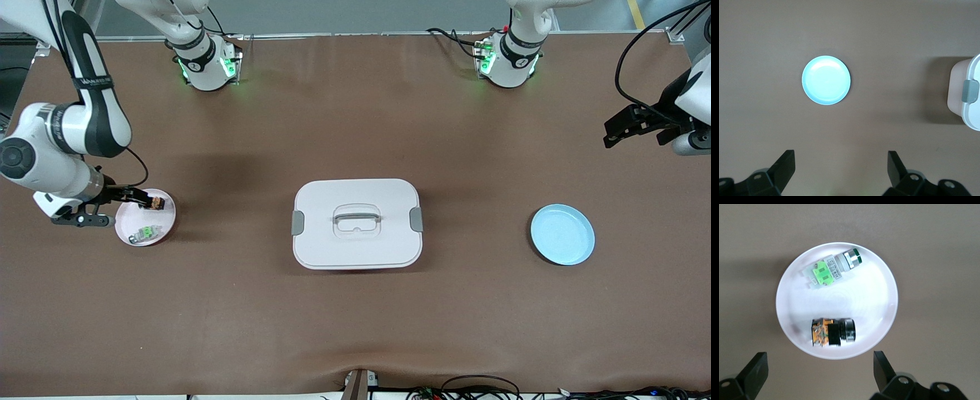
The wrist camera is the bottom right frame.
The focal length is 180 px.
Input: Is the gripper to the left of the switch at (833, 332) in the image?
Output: Yes
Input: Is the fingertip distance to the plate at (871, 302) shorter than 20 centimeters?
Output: Yes
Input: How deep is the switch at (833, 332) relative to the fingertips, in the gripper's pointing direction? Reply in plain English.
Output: The switch at (833, 332) lies ahead of the gripper tips, along the gripper axis, by 10.4 centimeters.
